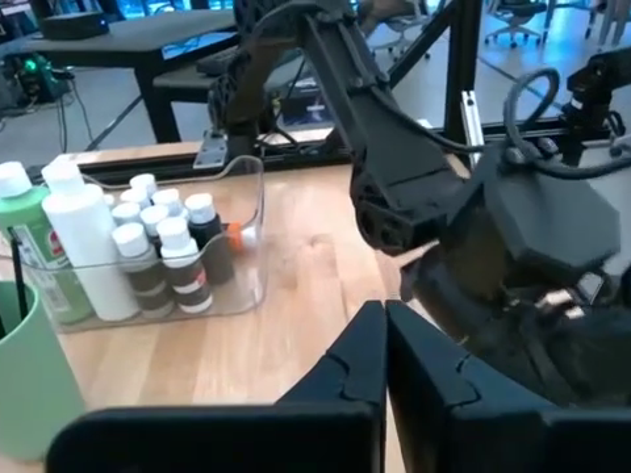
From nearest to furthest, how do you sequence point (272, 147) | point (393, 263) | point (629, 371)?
1. point (629, 371)
2. point (393, 263)
3. point (272, 147)

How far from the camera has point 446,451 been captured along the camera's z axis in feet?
0.197

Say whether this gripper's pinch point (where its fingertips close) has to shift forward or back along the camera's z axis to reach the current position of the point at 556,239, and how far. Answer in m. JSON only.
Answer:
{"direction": "forward", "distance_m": 0.091}

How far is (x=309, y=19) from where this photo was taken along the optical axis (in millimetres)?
336

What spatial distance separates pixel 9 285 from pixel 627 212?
8.052 ft

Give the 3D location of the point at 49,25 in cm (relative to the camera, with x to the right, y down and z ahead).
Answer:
(-69.6, -55.3, 115.9)

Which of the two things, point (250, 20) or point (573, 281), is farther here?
point (250, 20)

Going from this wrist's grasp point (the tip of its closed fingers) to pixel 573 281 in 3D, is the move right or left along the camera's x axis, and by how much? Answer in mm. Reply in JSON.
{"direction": "right", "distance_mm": 110}

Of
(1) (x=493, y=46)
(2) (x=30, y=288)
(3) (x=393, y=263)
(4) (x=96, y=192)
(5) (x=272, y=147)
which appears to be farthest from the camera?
(1) (x=493, y=46)

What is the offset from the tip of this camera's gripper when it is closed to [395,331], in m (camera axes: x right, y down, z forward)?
(0.000, -0.001, -0.022)

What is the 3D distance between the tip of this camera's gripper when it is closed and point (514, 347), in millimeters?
151

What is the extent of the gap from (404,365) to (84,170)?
81.9cm

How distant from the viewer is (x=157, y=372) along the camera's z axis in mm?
398

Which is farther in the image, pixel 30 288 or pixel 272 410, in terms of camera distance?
pixel 30 288

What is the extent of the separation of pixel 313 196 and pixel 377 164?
0.352 meters

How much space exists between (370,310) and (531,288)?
15.0 cm

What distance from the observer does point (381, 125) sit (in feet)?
1.015

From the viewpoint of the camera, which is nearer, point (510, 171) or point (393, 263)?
point (510, 171)

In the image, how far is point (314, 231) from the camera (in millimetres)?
565

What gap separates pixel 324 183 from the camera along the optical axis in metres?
0.676

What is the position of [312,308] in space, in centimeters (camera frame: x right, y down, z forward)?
(-0.3, 7.5, 44.7)

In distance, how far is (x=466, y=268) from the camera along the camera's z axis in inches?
9.01

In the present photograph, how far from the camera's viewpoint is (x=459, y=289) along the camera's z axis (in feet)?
0.778

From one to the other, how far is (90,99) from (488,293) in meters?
4.799

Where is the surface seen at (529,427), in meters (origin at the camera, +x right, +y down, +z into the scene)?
(0.020, 0.018, 0.038)

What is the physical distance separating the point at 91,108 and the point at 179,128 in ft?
11.075

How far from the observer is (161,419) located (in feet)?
0.118
